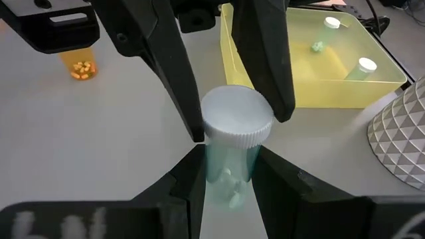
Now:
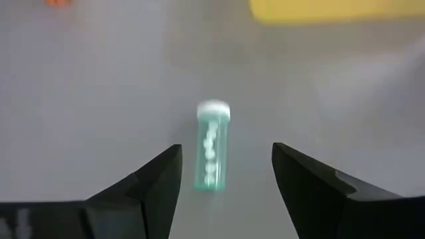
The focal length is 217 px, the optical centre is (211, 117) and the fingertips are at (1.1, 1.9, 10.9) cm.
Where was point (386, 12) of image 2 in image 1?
[322, 106]
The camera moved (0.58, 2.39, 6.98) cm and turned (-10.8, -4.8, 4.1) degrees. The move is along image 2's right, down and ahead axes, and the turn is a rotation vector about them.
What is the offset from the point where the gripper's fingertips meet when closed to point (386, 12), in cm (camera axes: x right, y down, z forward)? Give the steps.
Match in image 1: (322, 106)
Lens distortion: small
Corrected for the turn = (322, 106) rotated by (10.8, 4.8, -4.1) degrees = (347, 53)
Shift in y = 53 - 12 = 41 px
Pixels from centre = 53 - 117 = -64 px
Depth = (focal length * move down - pixels from centre * move ahead) / shift = (217 * 2.39 - (-64) * 6.98) / 41 = (518.63 - (-446.72)) / 41 = 965.35 / 41 = 23.5 cm
Right of the camera ~ 19.2 cm
Down from the camera ~ -11.5 cm
From the fingertips = (right, down, depth) - fingertips = (19.2, -11.5, 23.5) - (1.1, 1.9, 10.9) = (18.1, -13.4, 12.6) cm
If I closed now, would that point be between the fingertips? no
